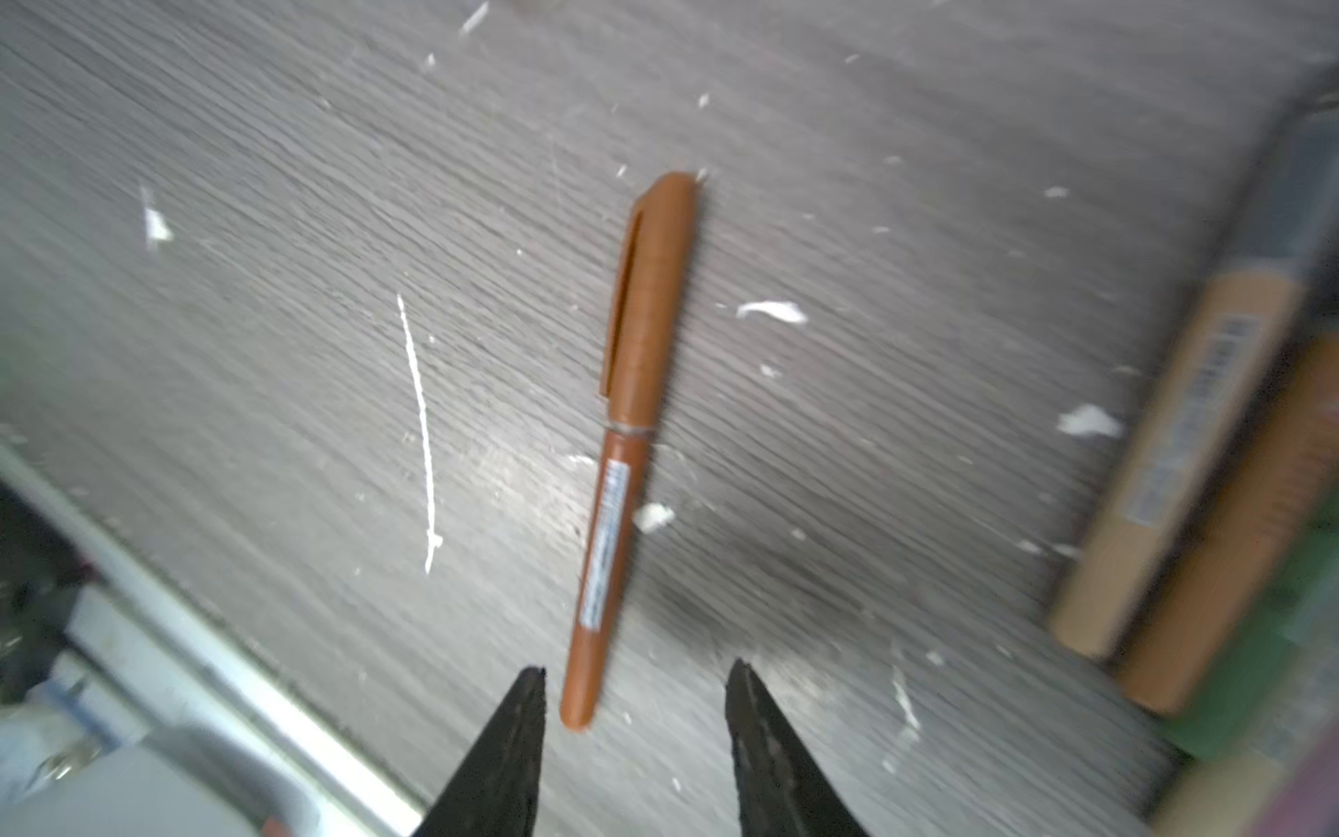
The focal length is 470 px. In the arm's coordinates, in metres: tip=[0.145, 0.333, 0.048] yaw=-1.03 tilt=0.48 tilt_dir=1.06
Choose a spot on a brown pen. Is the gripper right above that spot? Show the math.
Brown pen: at (657, 239)
Spot straight below the gripper: (670, 609)
Offset right in the picture ≈ 0.000 m
Offset up in the picture ≈ 0.091 m
Picture right, in the arm's axes = (cos(yaw), sin(yaw)) = (cos(-1.03), sin(-1.03)) = (0.515, -0.857)
Picture up, in the arm's axes = (-sin(yaw), cos(yaw)) = (0.857, 0.515)
Move = offset right × picture right + offset up × picture up = 0.000 × (0.515, -0.857) + 0.091 × (0.857, 0.515) = (0.078, 0.047) m
New position = tip + move = (0.145, 0.333) + (0.078, 0.047) = (0.223, 0.380) m
Distance to move = √(0.078² + 0.047²) = 0.091 m
Lined up (within 0.02 m)? 0.091 ≥ 0.02, so no
